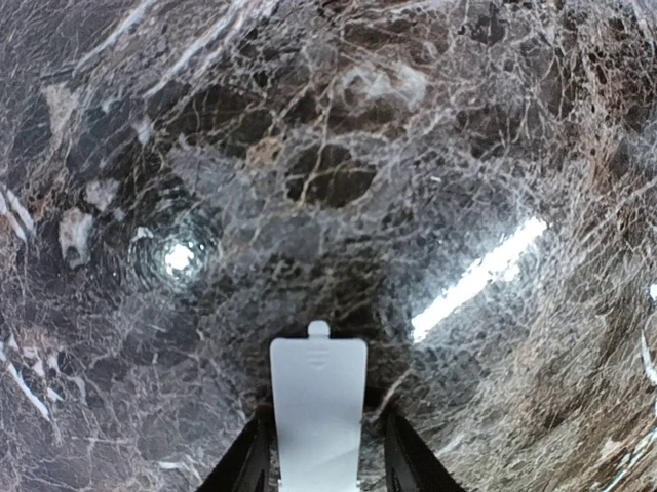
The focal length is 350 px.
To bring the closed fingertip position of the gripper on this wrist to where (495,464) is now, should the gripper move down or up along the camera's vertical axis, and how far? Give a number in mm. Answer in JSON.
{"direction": "down", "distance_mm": 26}

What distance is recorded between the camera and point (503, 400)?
0.308 feet

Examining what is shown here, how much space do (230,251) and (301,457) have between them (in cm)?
6.4

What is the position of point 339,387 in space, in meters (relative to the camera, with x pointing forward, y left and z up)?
(0.087, -0.005, -0.037)

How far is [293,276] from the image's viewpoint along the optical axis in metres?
0.083

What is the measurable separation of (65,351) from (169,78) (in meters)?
0.087

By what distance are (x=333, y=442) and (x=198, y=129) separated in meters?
0.090

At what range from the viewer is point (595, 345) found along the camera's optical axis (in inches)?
3.58

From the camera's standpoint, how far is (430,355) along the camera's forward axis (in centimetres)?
8.9

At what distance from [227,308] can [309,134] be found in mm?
46

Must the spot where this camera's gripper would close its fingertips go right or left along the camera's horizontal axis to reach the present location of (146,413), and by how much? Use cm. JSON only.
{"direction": "left", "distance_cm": 5.7}

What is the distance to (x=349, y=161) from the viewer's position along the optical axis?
77 millimetres

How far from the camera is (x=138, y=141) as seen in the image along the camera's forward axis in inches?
2.96

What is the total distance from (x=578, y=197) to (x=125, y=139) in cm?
12.1

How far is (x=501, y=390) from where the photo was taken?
93 mm

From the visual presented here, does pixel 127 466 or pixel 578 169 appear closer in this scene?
pixel 578 169

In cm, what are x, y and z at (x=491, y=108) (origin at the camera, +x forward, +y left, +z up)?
(7.4, -4.2, 3.4)

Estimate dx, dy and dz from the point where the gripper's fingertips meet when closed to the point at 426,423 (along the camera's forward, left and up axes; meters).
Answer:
(0.002, -0.030, 0.000)

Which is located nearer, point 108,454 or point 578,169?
point 578,169

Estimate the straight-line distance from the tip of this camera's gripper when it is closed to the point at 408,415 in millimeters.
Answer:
24

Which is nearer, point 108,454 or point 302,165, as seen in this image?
point 302,165

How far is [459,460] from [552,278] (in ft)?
0.226

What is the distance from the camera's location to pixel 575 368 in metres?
0.093

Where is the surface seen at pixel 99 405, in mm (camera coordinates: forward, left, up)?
(93, 73, -52)

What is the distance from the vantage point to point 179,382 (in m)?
0.090
